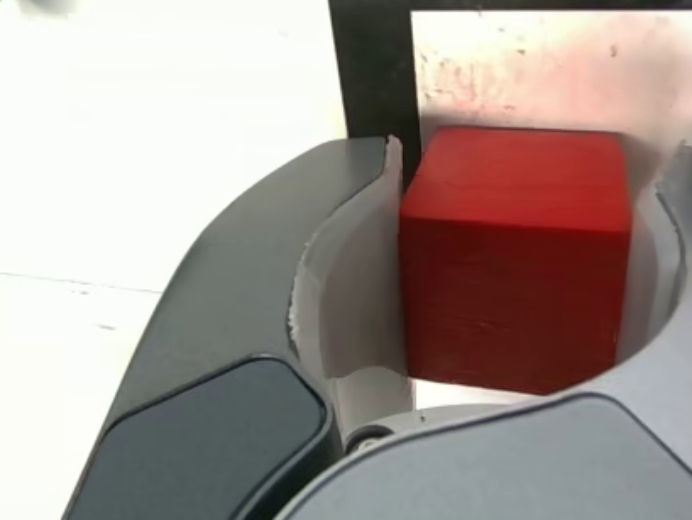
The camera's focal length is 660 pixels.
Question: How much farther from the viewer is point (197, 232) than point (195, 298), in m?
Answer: Around 0.111 m.

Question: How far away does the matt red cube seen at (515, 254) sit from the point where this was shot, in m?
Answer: Around 0.113 m.

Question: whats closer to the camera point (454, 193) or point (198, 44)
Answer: Point (454, 193).

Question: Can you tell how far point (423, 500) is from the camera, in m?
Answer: Around 0.057 m.

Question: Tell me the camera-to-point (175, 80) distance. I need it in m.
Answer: Around 0.164 m.

